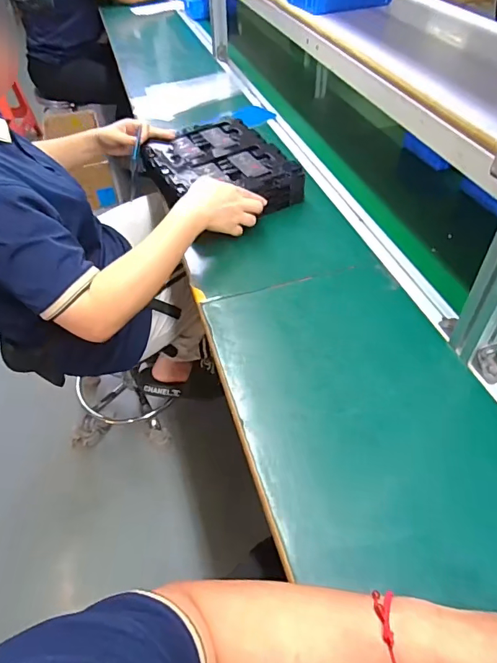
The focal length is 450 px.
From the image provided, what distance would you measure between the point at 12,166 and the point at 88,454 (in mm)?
900

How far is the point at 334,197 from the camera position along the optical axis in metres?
0.839

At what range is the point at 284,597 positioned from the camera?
1.234ft

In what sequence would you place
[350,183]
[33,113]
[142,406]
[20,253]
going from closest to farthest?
1. [20,253]
2. [350,183]
3. [142,406]
4. [33,113]

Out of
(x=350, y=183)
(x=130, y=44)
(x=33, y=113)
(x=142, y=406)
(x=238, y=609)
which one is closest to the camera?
(x=238, y=609)

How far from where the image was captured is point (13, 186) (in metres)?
0.580

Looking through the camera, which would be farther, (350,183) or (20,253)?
(350,183)

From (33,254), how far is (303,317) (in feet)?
1.261

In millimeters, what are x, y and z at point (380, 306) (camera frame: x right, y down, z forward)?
(193, -38, 661)

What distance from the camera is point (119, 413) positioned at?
132.0 cm

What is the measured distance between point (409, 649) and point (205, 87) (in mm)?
1446

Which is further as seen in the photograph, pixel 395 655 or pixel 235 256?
pixel 235 256

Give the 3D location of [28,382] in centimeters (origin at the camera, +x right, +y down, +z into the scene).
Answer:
(-67.6, 15.4, 136.7)

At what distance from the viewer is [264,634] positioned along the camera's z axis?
14.00 inches

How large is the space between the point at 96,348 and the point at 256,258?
1.230 ft

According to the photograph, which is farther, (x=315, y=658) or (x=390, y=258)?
(x=390, y=258)

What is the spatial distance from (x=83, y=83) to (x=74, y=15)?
0.279 m

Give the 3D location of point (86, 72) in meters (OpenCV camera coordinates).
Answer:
(-0.694, -1.110, 1.854)

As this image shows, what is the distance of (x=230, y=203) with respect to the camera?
686 mm

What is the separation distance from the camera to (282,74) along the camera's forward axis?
58.76 inches

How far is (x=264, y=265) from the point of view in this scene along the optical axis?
744mm

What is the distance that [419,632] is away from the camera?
0.333 m

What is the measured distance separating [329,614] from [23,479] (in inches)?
49.71
